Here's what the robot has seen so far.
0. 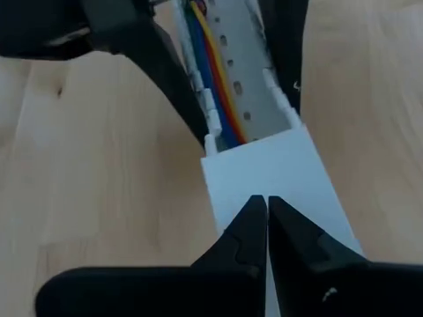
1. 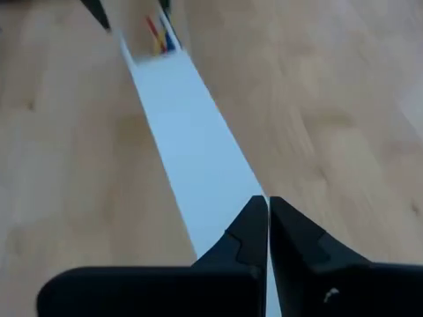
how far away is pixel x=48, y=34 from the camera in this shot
Around 0.390 meters
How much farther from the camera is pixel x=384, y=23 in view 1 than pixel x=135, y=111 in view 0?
0.072 meters
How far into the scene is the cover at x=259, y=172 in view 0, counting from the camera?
Around 0.140 meters
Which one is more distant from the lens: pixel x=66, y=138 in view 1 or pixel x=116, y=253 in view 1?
Pixel x=66, y=138 in view 1
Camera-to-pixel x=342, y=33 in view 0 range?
Around 0.202 meters
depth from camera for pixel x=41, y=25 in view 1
Around 0.403 meters
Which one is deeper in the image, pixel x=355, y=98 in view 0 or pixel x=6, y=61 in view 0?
Pixel x=6, y=61 in view 0
